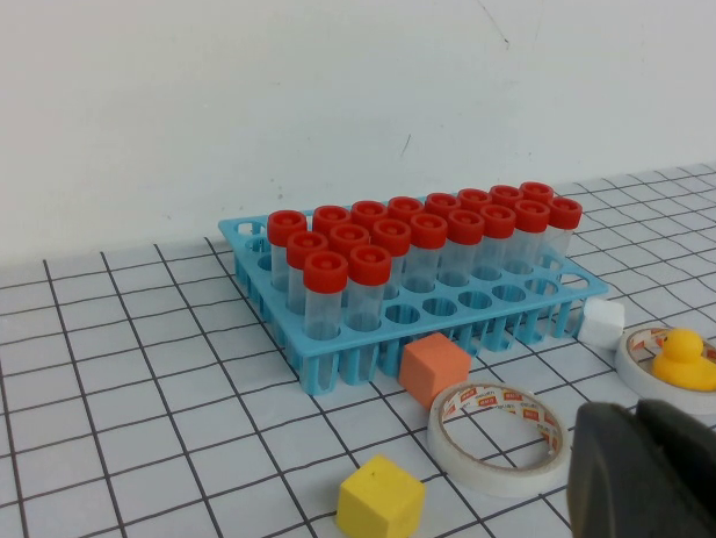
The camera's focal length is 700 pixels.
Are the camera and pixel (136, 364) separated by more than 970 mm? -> no
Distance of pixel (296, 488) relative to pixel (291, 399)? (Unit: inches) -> 3.2
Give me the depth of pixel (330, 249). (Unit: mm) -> 492
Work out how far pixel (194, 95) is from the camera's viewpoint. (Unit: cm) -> 62.3
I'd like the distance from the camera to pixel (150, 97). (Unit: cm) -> 60.6
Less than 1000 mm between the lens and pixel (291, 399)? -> yes
